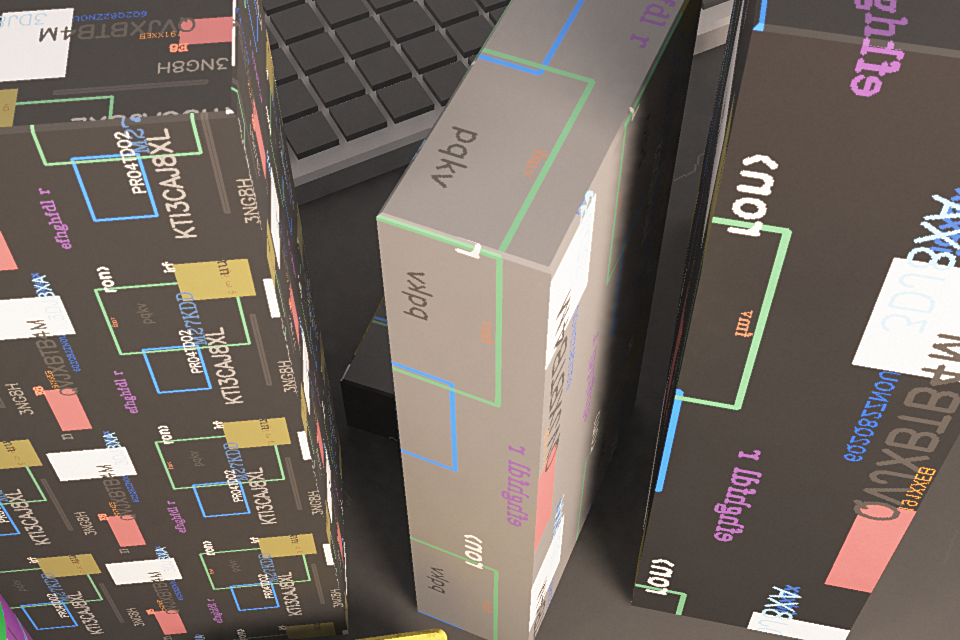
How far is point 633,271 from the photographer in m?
0.324

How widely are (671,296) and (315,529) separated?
0.174 m

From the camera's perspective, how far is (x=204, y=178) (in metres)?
0.219

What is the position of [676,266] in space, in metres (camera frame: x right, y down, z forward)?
(0.068, -0.019, 0.455)

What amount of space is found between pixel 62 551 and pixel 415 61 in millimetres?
244

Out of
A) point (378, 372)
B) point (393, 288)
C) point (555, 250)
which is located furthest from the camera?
point (378, 372)

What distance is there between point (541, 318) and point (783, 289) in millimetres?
49

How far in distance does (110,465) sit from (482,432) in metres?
0.083

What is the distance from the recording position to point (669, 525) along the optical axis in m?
0.338

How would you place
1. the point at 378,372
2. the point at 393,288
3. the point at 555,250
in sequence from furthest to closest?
the point at 378,372 → the point at 393,288 → the point at 555,250

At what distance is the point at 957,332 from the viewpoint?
253 mm

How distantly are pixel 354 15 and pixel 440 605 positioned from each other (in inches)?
9.62

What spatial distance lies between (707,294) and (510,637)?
0.146 m

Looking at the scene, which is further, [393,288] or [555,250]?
[393,288]

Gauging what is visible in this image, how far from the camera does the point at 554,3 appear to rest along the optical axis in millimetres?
272

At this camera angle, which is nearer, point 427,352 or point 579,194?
point 579,194

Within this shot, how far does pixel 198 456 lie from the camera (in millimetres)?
290

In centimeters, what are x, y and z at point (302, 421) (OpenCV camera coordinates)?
(-3.8, 2.2, 28.3)

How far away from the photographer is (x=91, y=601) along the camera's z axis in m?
0.343

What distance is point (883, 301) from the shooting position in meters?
0.250

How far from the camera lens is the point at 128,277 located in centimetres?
23.8

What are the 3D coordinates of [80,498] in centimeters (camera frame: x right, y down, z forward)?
(-9.1, 4.1, 30.0)

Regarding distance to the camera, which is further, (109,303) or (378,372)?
(378,372)
